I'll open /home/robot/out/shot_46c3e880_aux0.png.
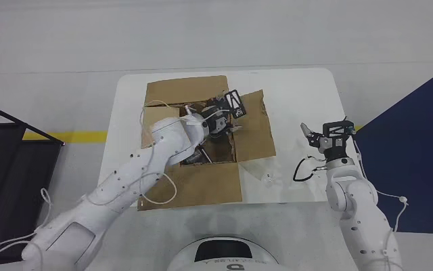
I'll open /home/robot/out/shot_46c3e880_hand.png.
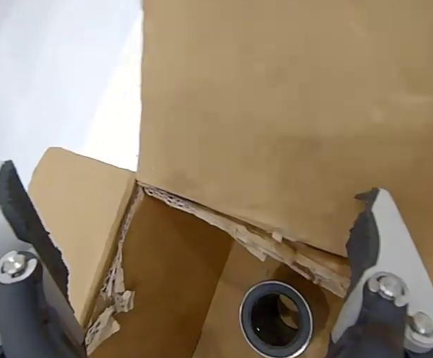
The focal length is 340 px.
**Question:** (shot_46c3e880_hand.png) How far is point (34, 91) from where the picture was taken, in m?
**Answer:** 1.67 m

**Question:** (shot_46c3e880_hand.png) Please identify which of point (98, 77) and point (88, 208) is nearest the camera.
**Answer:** point (88, 208)

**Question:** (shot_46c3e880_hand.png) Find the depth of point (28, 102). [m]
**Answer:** 1.67 m

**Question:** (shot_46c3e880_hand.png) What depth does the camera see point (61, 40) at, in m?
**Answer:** 1.67 m

